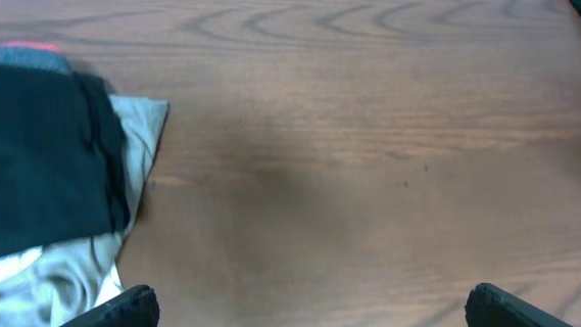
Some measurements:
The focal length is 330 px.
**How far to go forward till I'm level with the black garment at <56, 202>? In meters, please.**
0.164 m.

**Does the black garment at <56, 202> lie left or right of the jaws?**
Left.

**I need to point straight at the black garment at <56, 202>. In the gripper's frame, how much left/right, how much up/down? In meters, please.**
Left: 0.211 m; down: 0.060 m.

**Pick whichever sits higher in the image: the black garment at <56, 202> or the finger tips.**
The black garment at <56, 202>.

